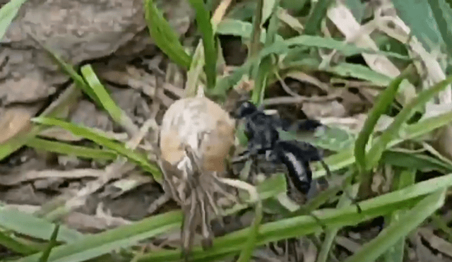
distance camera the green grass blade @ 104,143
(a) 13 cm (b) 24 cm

a

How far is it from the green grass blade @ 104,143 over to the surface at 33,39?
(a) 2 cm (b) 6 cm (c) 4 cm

a

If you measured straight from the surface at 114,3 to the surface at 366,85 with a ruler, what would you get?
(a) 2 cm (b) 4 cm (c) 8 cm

b

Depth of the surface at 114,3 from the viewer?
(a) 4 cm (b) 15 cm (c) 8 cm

b

